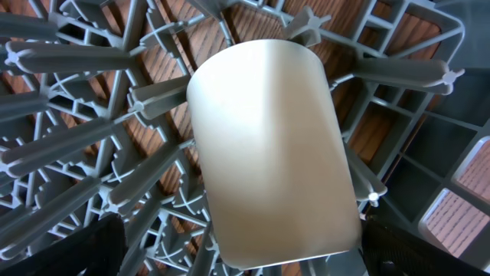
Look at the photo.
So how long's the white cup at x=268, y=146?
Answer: 8.4 centimetres
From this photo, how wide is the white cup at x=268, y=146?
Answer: 6.0 centimetres
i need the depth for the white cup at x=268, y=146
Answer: 9.1 centimetres
